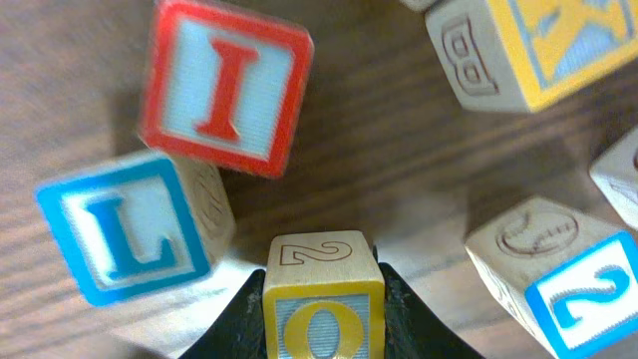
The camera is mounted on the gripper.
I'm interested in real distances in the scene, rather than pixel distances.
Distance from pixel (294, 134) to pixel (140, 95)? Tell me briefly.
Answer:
1.8 inches or so.
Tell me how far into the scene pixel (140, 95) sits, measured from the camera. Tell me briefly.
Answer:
3.6 inches from the camera.
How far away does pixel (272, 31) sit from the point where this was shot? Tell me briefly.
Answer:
Close to 2.5 inches.
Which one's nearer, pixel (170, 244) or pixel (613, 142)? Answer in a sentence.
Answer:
I'd say pixel (170, 244).
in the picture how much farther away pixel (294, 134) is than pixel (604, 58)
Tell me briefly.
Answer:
Looks like 1.2 inches.
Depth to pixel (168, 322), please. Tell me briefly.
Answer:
Estimated at 4.3 inches.
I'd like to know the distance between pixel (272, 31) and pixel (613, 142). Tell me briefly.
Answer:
roughly 4.5 inches
